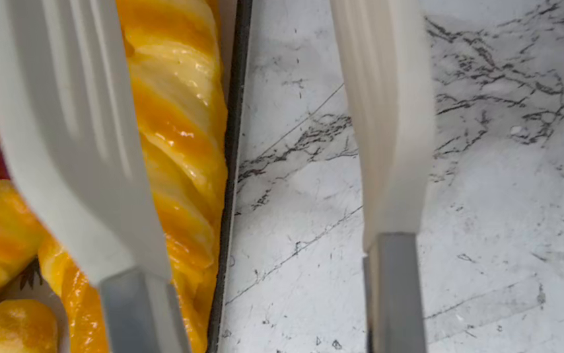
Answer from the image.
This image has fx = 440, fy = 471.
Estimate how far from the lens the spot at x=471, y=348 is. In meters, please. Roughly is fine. 0.19 m
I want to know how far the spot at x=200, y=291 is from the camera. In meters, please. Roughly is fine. 0.19 m
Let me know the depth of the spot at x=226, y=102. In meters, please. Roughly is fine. 0.22 m
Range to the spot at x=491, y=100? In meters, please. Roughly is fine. 0.20 m
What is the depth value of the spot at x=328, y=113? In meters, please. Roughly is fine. 0.22 m
